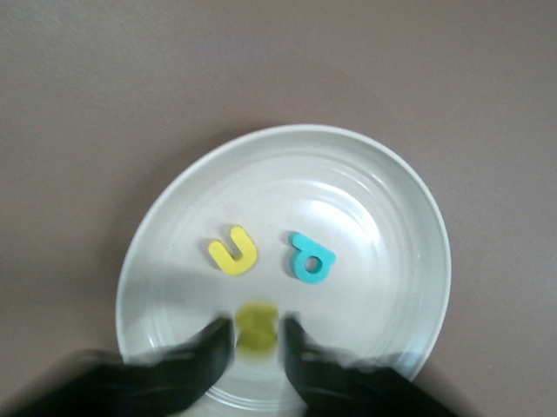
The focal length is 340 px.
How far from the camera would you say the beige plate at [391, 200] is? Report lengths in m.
0.211 meters

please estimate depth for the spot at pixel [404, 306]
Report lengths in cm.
22.7 centimeters

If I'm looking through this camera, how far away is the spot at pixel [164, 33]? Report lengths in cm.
17.1 centimeters

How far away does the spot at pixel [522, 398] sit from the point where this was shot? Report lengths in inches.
11.4 inches

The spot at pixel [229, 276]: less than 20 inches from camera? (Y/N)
Y

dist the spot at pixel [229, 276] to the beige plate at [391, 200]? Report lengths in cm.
11.0 centimeters

